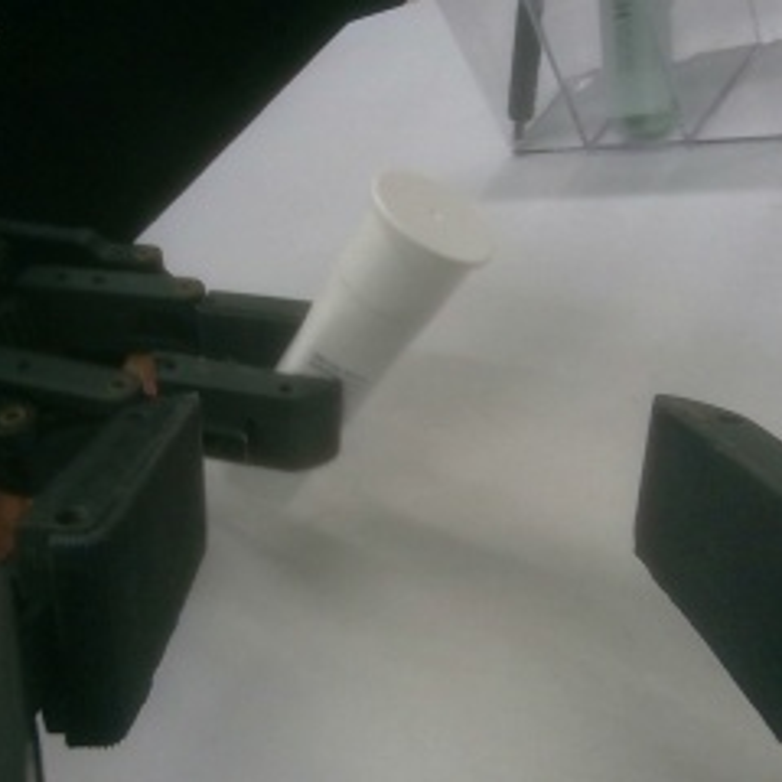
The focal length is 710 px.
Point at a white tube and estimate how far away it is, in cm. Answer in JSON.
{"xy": [421, 239], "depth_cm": 12.9}
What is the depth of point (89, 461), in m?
0.08
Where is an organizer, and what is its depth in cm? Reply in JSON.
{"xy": [610, 73], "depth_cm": 24.7}
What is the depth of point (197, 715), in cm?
20.3
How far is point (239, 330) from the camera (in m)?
0.18
